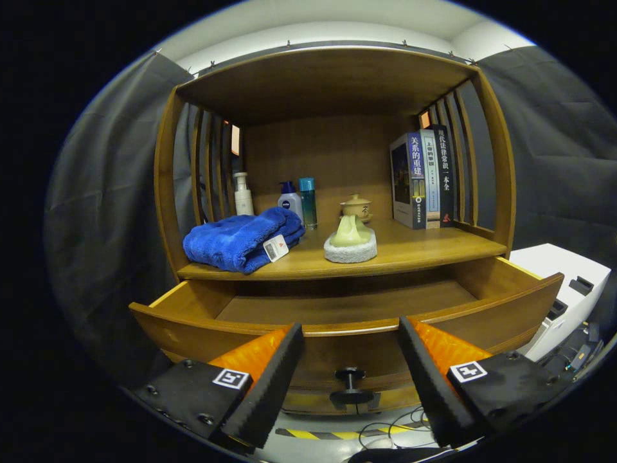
The blue towel located at (238, 241) to the point at (429, 384), how far (mm)? Roughly is fine. Answer in JSON.
=> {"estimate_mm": 275}
The drawer located at (348, 315) to the countertop located at (418, 247), how far (mm)? Roughly is fine. Answer in JSON.
=> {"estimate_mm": 182}
The point at (268, 153) to the point at (224, 171), how far (mm)? Roughly is fine. Answer in JSON.
=> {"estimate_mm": 171}
The point at (367, 240) to the point at (233, 233), how far (mm)? Roughly is fine. Answer in JSON.
=> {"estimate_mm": 201}
The point at (328, 287) to the point at (281, 353), how far (mm)? Roughly is fine. Answer in JSON.
=> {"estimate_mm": 366}
What's the camera's distance to the blue towel located at (238, 241) (mm)? Roughly is fine. Answer in JSON.
=> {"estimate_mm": 281}
Distance of the point at (281, 353) from the lens (mm)? Roughly is fine. Answer in JSON.
=> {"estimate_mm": 99}
Could you estimate how far the point at (224, 171) is from the camera (mm)? Roughly is fine. Answer in JSON.
=> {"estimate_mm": 513}
